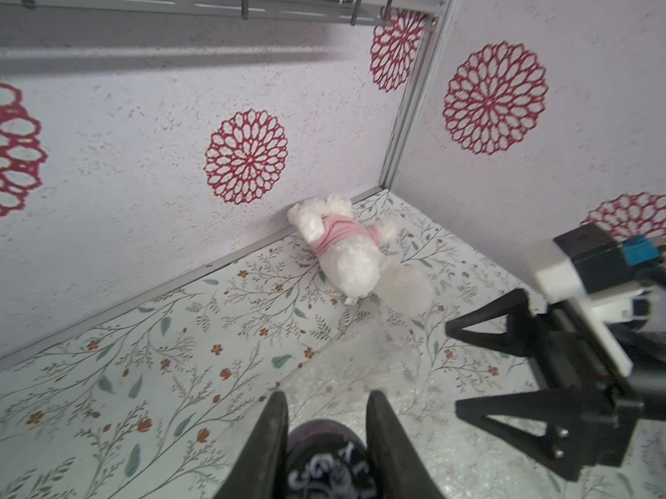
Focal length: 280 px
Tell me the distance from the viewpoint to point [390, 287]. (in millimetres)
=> roughly 453 mm
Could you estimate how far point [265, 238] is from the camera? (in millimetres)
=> roughly 608 mm
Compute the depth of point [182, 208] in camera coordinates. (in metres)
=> roughly 0.451 m
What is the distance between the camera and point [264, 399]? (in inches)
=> roughly 15.2 in
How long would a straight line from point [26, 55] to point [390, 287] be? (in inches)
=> roughly 18.9 in
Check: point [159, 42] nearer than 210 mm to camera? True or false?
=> false
